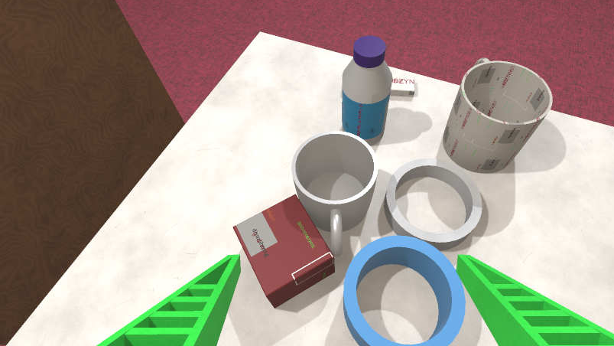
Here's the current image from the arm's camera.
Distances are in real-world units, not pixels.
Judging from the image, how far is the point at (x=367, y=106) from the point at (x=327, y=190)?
9.9 centimetres

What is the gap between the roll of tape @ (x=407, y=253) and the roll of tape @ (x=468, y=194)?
1.2 centimetres

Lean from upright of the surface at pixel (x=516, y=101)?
1°

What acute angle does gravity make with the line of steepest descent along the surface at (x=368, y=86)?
27°

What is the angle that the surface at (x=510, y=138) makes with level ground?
90°

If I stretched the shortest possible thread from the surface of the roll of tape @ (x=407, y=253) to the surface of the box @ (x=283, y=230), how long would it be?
1.5 centimetres

